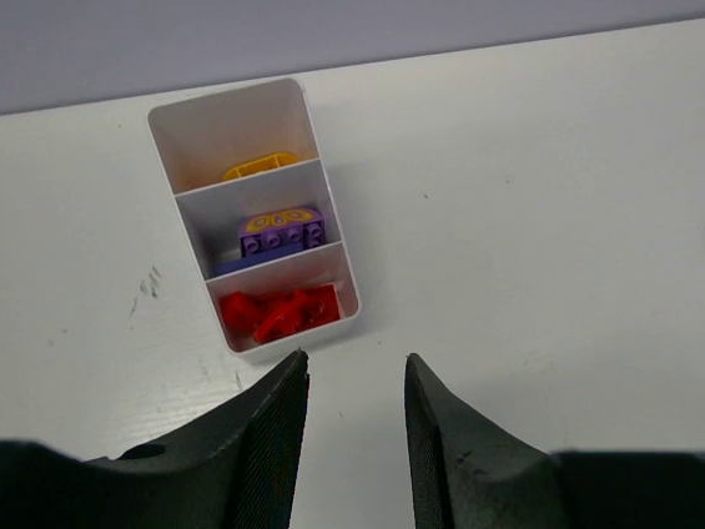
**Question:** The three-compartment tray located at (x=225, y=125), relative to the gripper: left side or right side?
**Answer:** left

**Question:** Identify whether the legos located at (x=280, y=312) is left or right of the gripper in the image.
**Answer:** left

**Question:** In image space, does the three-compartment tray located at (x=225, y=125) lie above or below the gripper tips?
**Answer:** Above.

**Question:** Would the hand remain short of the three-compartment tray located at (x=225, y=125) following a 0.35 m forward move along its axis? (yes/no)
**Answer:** No.

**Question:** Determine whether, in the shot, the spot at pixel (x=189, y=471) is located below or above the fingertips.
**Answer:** Below.

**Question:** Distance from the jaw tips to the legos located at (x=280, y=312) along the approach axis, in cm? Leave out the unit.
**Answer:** 12.9

